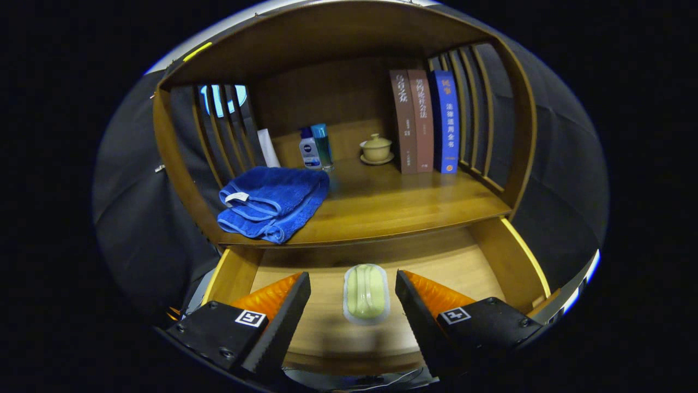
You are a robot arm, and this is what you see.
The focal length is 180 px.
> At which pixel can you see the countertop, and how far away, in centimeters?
(x=392, y=204), 29.2 cm
